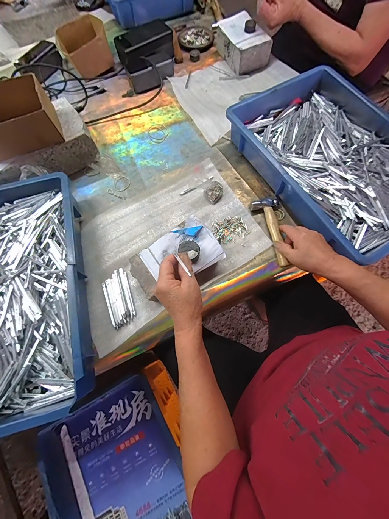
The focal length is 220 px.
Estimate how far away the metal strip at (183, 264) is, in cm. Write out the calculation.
Opposite edges: (173, 251), (191, 277)
True size parallel to the image plane ≈ 4.4 cm
Apparent size = √((191 − 173)² + (277 − 251)²) = 32 px
Depth = focal length × true size / apparent size = 220 × 4.4 / 32 = 30.3 cm
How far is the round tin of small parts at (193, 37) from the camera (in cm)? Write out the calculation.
Opposite edges: (177, 39), (213, 39)
True size parallel to the image plane ≈ 11.8 cm
Apparent size = 213 − 177 = 36 px
Depth = focal length × true size / apparent size = 220 × 11.8 / 36 = 72.1 cm
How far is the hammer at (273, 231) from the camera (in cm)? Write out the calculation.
Opposite edges: (257, 200), (290, 264)
True size parallel to the image plane ≈ 15.0 cm
Apparent size = √((290 − 257)² + (264 − 200)²) = 72 px
Depth = focal length × true size / apparent size = 220 × 15.0 / 72 = 45.8 cm
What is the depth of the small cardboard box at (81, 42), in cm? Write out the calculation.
Opposite edges: (72, 20), (100, 75)
True size parallel to the image plane ≈ 17.3 cm
Apparent size = √((100 − 72)² + (75 − 20)²) = 62 px
Depth = focal length × true size / apparent size = 220 × 17.3 / 62 = 61.4 cm
